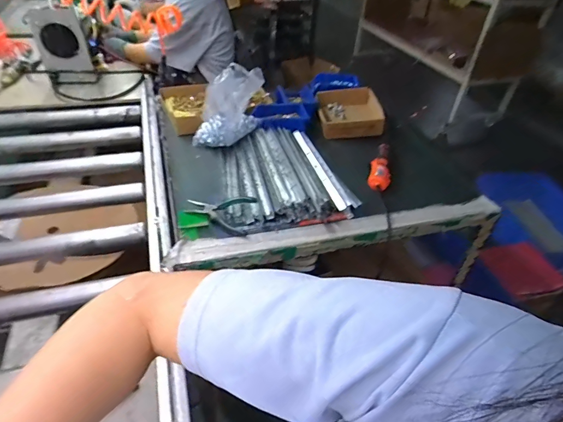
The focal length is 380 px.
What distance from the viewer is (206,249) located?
0.728 meters

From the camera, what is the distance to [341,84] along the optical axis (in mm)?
1279

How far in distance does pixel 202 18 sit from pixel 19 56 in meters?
0.694

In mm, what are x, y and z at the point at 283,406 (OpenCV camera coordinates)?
(1, 127, 245)

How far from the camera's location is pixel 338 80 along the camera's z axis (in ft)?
4.187

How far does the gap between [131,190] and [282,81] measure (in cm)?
208.0

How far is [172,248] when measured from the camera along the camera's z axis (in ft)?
2.414

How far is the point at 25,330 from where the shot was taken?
0.848m

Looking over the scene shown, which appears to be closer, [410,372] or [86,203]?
[410,372]

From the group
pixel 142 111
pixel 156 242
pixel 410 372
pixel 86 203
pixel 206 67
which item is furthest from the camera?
pixel 206 67

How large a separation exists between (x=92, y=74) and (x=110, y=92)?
7.8 centimetres

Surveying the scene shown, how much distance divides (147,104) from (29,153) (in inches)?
14.68

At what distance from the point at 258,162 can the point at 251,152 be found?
55mm

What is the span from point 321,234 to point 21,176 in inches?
32.34

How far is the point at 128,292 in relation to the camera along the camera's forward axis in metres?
0.300

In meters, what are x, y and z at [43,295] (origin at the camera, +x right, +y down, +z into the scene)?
(-0.428, 0.152, 0.679)

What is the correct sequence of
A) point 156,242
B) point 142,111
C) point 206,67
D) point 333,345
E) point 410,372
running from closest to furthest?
point 410,372 → point 333,345 → point 156,242 → point 142,111 → point 206,67

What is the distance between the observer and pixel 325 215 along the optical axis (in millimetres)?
807

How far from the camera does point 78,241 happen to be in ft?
2.629

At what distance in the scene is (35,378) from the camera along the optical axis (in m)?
0.246

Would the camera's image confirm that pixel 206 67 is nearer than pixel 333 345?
No

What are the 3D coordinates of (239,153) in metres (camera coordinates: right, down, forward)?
(-0.109, -0.150, 0.975)

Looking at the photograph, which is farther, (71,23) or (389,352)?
(71,23)
